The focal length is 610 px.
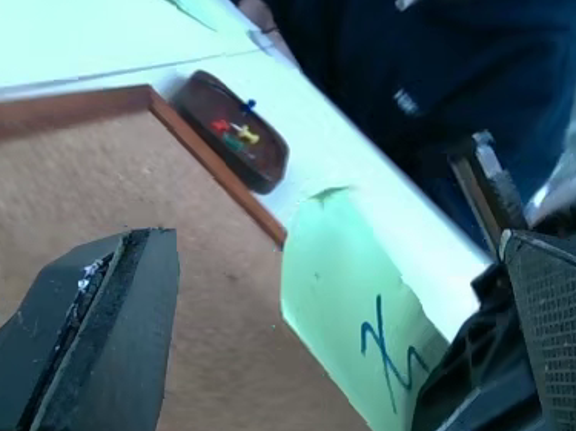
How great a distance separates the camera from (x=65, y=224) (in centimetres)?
22.3

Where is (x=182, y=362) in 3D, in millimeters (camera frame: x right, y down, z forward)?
(-38, 53, 213)

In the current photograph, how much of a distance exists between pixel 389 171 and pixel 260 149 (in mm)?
363

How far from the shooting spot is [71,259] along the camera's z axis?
78 millimetres

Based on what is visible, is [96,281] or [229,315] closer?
[96,281]

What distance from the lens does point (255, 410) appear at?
8.79 inches

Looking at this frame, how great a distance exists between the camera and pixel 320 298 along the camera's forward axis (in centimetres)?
14.4

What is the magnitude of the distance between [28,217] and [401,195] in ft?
1.802

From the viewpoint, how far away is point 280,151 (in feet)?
1.429

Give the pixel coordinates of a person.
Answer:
(460, 5)

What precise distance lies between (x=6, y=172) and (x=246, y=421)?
0.416 feet

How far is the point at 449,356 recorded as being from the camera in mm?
152

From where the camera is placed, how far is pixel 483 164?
8.00 inches

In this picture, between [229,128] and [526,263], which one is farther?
[229,128]

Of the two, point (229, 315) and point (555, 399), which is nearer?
point (555, 399)

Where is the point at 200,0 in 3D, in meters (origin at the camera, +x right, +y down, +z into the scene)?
(-0.090, -0.221, 0.611)

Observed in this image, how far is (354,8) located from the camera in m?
0.763

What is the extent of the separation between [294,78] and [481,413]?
0.627 metres
